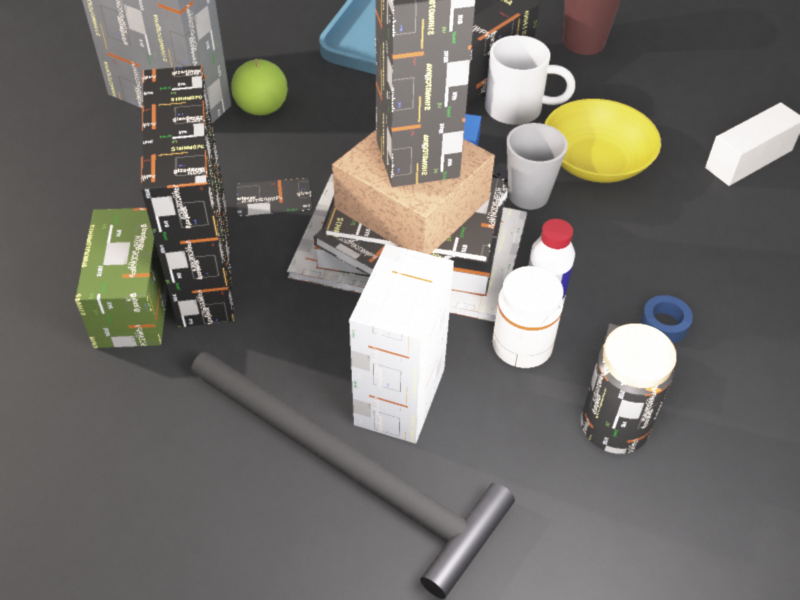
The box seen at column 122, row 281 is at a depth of 36 in.
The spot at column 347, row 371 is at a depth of 38 in.
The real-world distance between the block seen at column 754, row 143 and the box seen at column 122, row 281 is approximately 29 in.
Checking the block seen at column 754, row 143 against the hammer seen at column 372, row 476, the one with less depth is the hammer.
